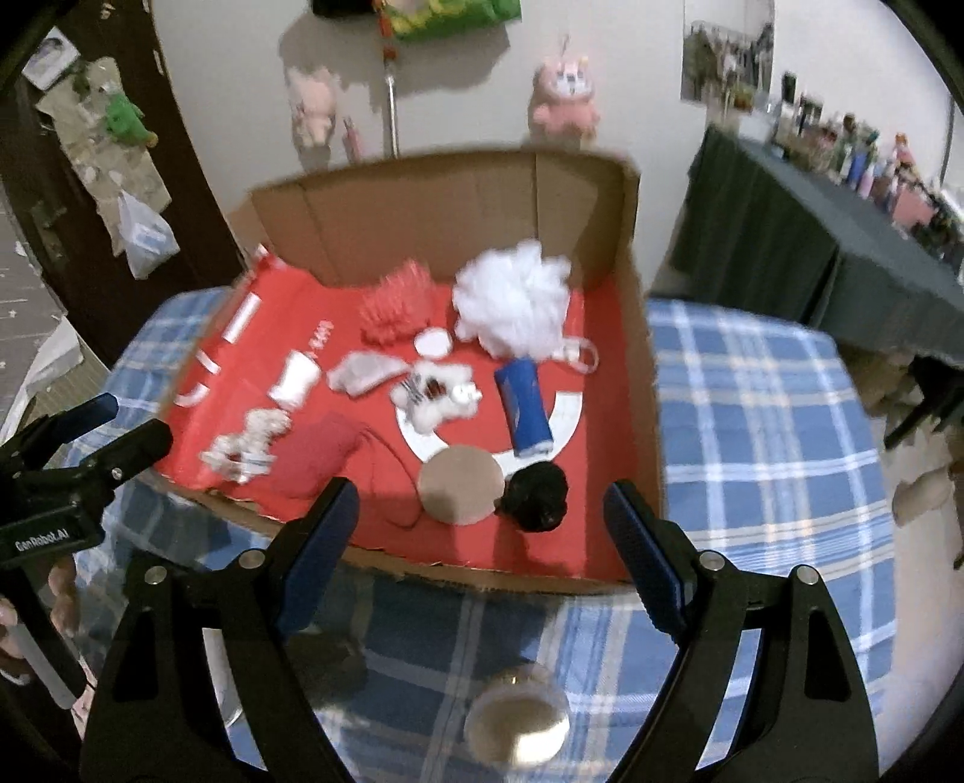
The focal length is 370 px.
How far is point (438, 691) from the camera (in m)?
0.157
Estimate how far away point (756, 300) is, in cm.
63.5
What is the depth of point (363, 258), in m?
0.346
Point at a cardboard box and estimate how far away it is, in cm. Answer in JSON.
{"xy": [346, 226], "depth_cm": 31.7}
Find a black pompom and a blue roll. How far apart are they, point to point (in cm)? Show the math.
Black pompom: pixel (534, 499), depth ≈ 19.3 cm
Blue roll: pixel (517, 382), depth ≈ 26.2 cm
Gap across the image ≈ 6.4 cm
Depth gap = 26.2 − 19.3 = 6.9 cm
Straight-line distance = √(gap across the image² + depth gap²) = √(6.4² + 6.9²) = 9.4 cm
